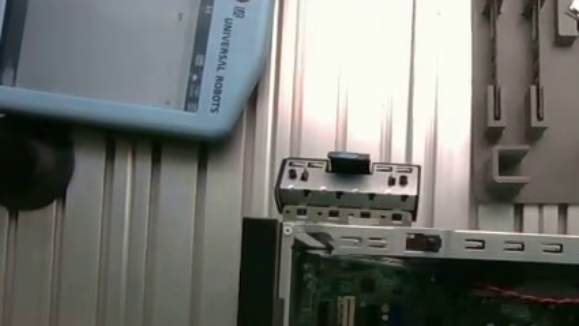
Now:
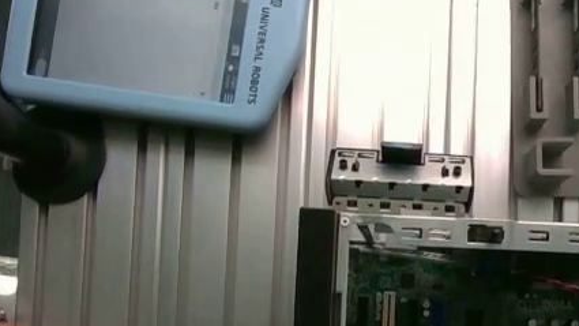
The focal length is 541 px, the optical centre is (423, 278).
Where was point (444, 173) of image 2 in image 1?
[391, 183]
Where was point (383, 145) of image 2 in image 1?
[330, 155]
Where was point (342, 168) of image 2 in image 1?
[291, 178]
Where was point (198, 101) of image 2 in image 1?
[163, 110]
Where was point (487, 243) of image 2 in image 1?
[424, 251]
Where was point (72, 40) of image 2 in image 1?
[39, 50]
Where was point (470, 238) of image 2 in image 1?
[409, 246]
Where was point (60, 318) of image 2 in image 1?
[29, 322]
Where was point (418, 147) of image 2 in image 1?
[365, 158]
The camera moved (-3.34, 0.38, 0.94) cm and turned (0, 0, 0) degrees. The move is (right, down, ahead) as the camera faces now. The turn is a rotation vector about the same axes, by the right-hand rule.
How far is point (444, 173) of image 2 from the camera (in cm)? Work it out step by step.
Same point in image 1: (391, 183)
Lens distortion: small
With the camera's turn undone = (391, 183) rotated by (0, 0, 0) degrees = (391, 183)
Parallax in x = 391 - 444 = -53 px
Pixels from centre = 391 - 423 = -32 px
Depth = (focal length · move right - pixels from centre · move ahead) / parallax = (541 · (-3.34) - (-32) · 0.94) / (-53) = (-1806.94 - (-30.08)) / (-53) = -1776.86 / (-53) = 33.5 cm
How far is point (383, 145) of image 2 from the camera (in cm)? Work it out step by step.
Same point in image 1: (330, 155)
Lens distortion: small
With the camera's turn undone = (330, 155) rotated by (0, 0, 0) degrees = (330, 155)
Parallax in x = 330 - 383 = -53 px
Pixels from centre = 330 - 423 = -93 px
Depth = (focal length · move right - pixels from centre · move ahead) / parallax = (541 · (-3.34) - (-93) · 0.94) / (-53) = (-1806.94 - (-87.42)) / (-53) = -1719.52 / (-53) = 32.4 cm
